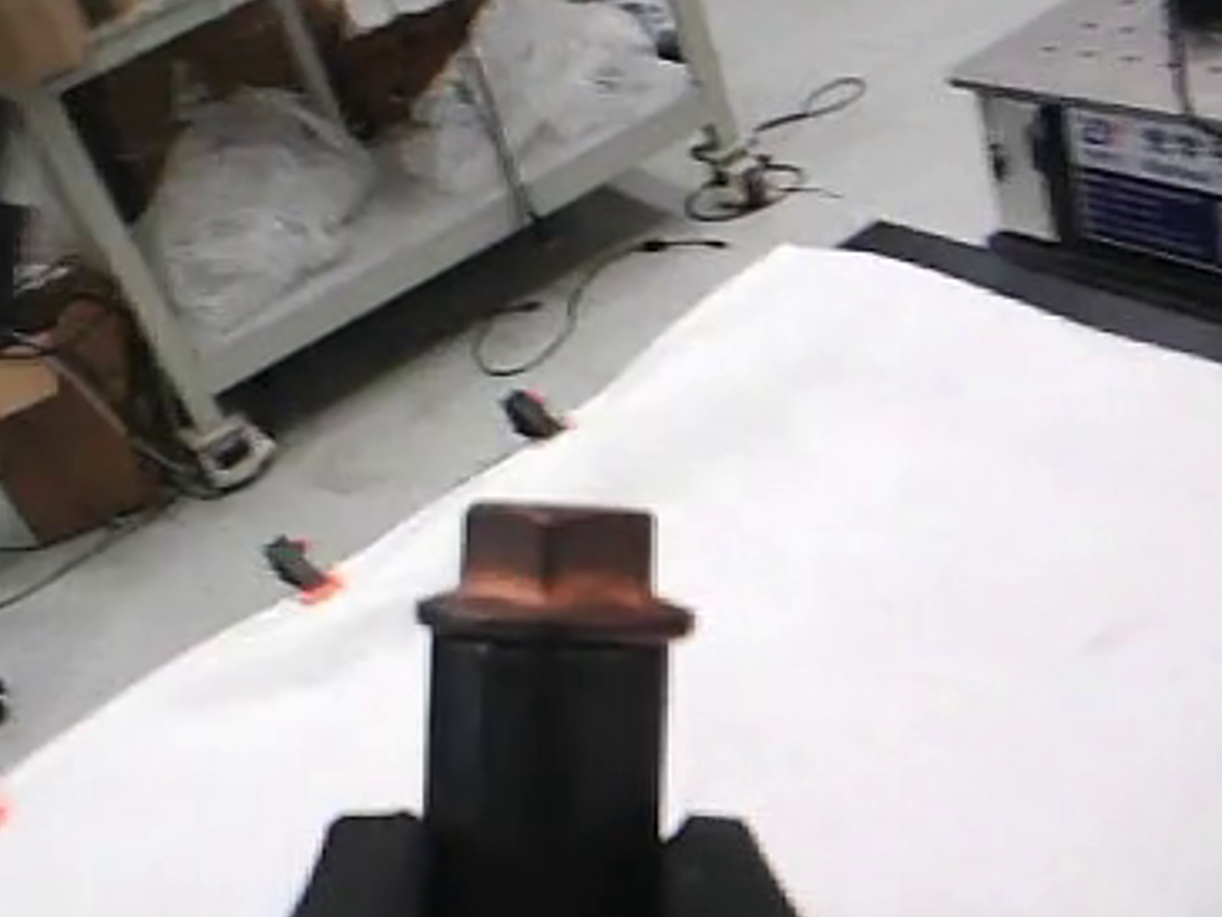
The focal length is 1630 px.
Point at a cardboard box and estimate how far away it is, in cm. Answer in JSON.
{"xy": [58, 455], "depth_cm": 220.9}
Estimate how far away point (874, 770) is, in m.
0.501
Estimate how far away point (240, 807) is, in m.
0.592
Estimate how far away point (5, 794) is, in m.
0.651
